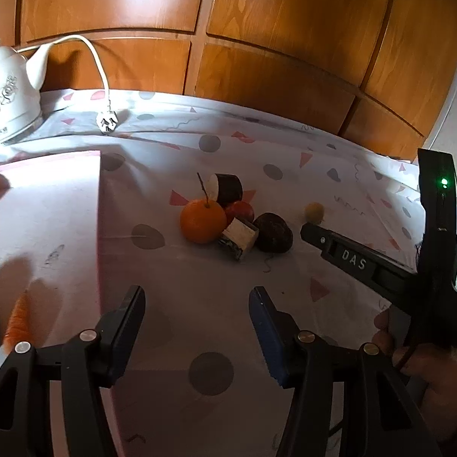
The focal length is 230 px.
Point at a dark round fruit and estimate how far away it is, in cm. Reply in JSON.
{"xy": [274, 239], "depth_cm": 20.5}
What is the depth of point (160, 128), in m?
0.344
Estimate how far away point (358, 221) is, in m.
0.294
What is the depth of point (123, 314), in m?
0.091
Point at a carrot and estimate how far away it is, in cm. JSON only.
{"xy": [18, 328], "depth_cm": 11.0}
